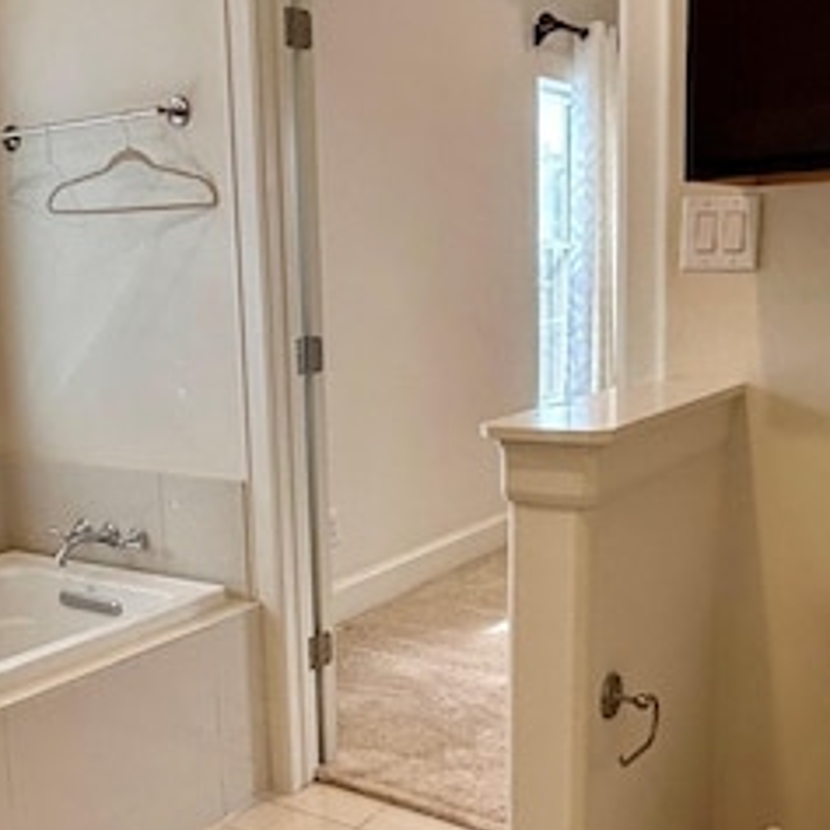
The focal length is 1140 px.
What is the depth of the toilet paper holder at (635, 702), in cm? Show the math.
Endpoints: (610, 671), (643, 758)
Physical size ≈ 13.8 cm
Apparent size = √((643 − 610)² + (758 − 671)²) = 93 px
Distance = focal length × physical size / apparent size = 1140 × 13.8 / 93 = 169.2 cm
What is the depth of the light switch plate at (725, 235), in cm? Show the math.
Endpoints: (720, 189), (720, 273)
Physical size ≈ 14.3 cm
Apparent size = 273 − 189 = 84 px
Distance = focal length × physical size / apparent size = 1140 × 14.3 / 84 = 194.1 cm
